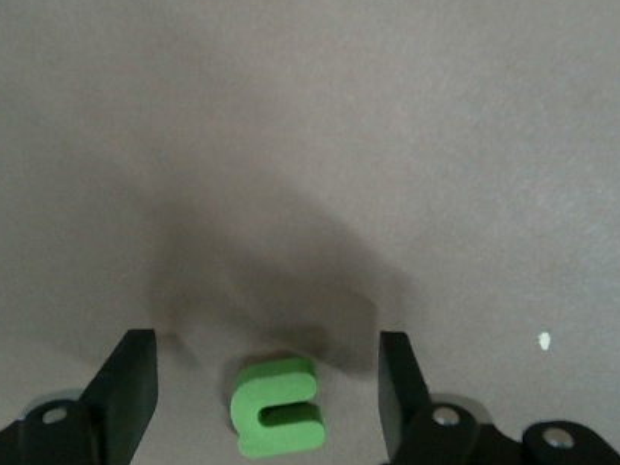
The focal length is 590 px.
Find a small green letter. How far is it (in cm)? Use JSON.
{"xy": [275, 420], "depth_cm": 15.3}
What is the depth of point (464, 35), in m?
0.143
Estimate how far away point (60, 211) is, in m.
0.148
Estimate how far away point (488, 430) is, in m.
0.116
